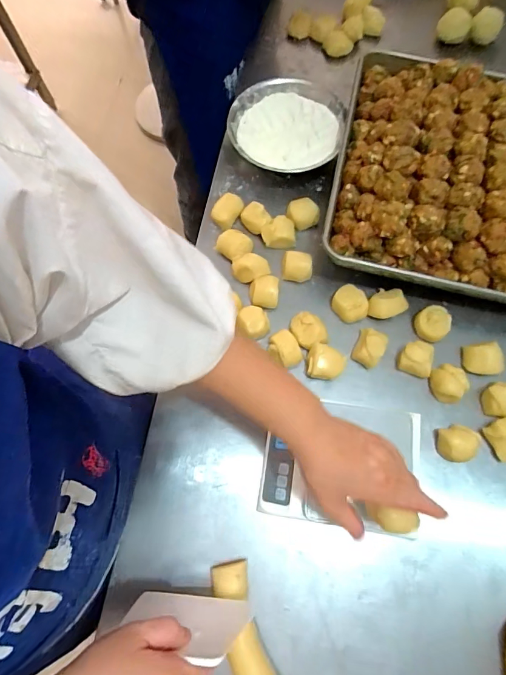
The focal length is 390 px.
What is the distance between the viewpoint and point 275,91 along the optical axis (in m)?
0.651

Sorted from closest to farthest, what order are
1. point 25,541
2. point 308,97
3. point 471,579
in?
point 25,541 < point 471,579 < point 308,97

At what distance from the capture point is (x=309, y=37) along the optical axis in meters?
0.728

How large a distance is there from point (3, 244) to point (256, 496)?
16.03 inches

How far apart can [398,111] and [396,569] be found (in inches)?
23.80

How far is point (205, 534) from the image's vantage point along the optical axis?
479 mm

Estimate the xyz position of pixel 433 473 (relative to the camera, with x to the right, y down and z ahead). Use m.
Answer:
(0.231, 0.173, 0.494)

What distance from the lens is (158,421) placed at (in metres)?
0.523

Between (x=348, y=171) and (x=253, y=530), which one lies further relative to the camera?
(x=348, y=171)

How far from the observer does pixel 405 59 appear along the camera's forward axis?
61.9cm

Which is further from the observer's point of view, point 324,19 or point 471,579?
point 324,19

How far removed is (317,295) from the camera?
22.65 inches

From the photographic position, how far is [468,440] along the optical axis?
476 millimetres

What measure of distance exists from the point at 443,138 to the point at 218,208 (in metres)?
0.332

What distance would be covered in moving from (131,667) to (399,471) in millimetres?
280

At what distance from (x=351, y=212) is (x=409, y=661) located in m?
0.551

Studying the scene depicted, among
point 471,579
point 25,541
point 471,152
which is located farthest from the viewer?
point 471,152

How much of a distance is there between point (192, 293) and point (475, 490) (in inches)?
17.86

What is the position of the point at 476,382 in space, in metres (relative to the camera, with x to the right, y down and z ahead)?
(0.307, 0.062, 0.531)

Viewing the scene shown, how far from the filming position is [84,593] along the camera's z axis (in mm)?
373

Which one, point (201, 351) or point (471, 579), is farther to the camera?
point (471, 579)

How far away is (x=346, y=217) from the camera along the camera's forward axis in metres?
0.543

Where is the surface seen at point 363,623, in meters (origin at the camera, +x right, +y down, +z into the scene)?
(0.126, 0.325, 0.440)
